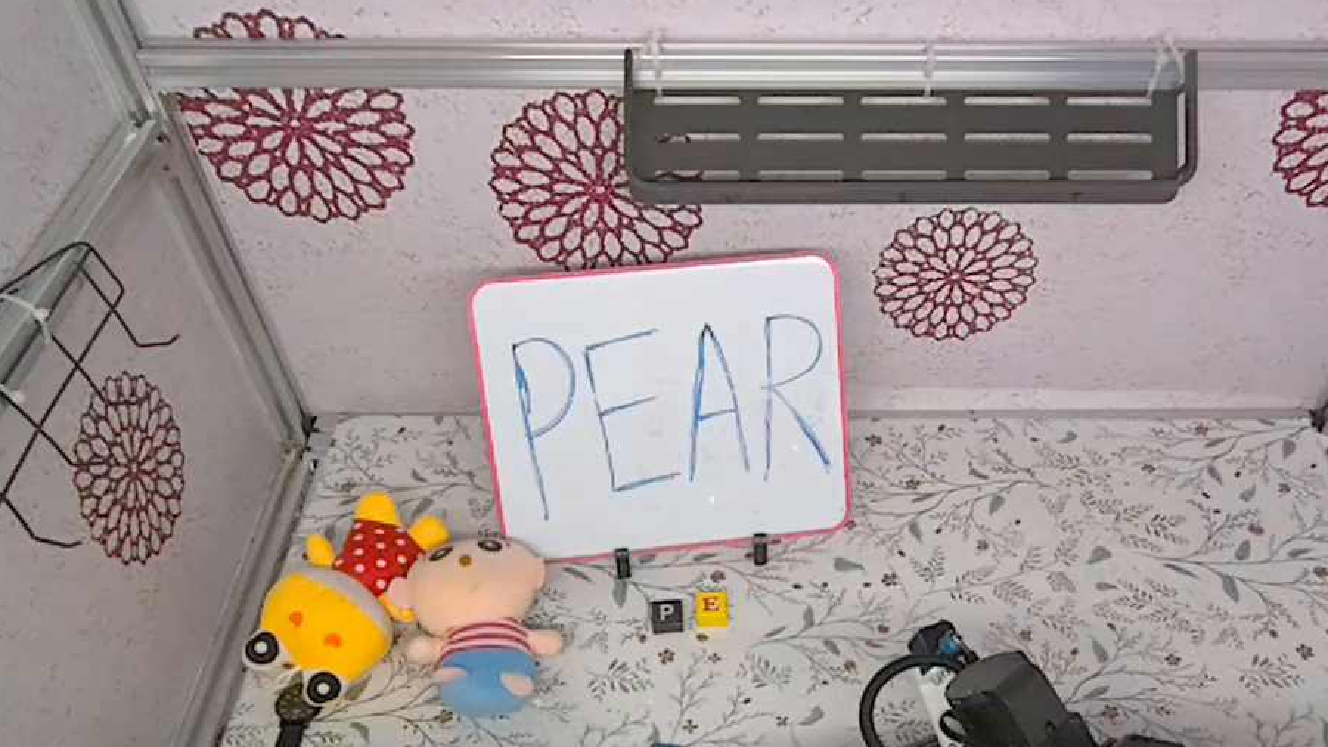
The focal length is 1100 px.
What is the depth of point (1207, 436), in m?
1.23
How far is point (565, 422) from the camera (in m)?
1.04
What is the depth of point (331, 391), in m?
1.25
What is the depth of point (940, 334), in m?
1.21
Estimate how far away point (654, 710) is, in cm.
100.4
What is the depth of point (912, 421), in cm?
124.8
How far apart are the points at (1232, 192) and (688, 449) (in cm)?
59.1
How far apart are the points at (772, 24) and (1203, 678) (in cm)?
70.4
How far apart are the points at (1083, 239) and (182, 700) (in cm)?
100.1
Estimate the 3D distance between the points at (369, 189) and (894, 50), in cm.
51.3
